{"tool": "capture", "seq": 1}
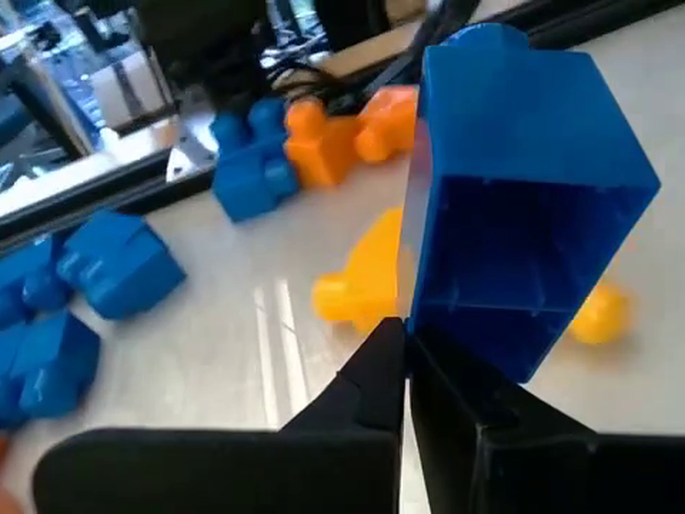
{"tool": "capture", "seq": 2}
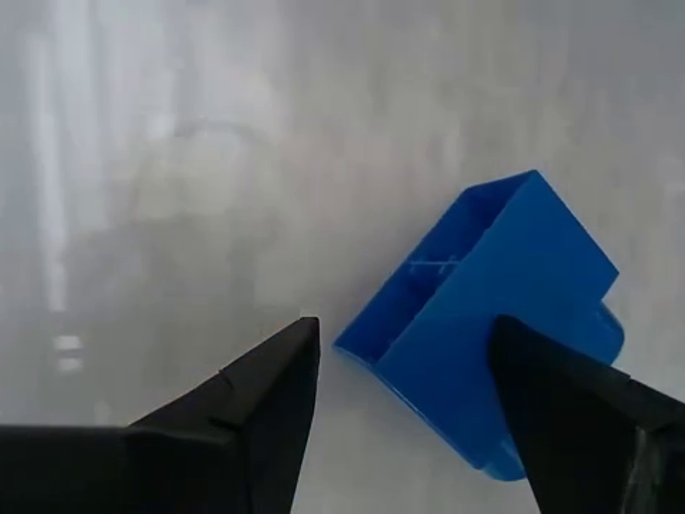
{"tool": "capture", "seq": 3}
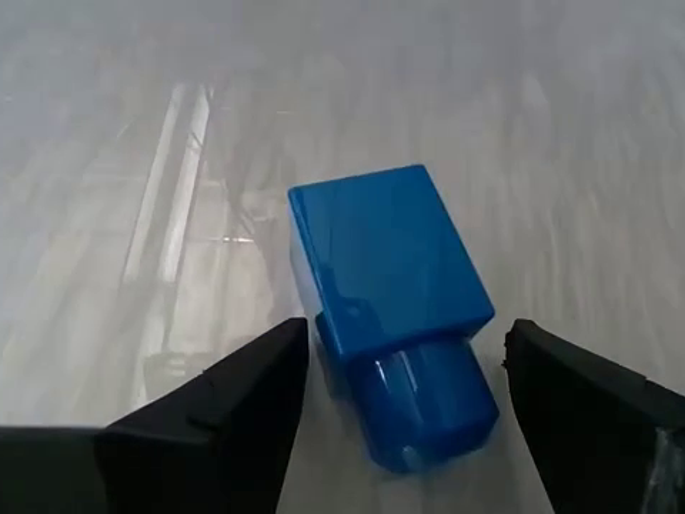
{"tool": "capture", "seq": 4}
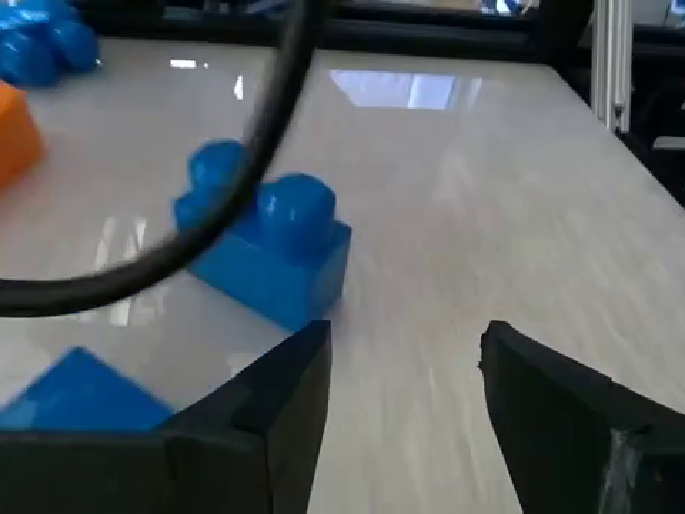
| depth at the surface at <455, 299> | 0.21 m. |
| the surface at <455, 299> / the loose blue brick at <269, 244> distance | 0.09 m. |
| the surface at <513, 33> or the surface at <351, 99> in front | The surface at <351, 99>. |
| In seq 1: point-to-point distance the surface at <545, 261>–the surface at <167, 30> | 0.30 m. |
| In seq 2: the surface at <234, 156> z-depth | 0.11 m. |
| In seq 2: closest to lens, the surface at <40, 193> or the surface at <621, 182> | The surface at <40, 193>. |
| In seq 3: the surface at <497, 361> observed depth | 0.11 m. |
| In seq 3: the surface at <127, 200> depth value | 0.13 m. |
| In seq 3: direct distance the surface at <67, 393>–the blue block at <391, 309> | 0.07 m. |
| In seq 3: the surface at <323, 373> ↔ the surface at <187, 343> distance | 0.03 m. |
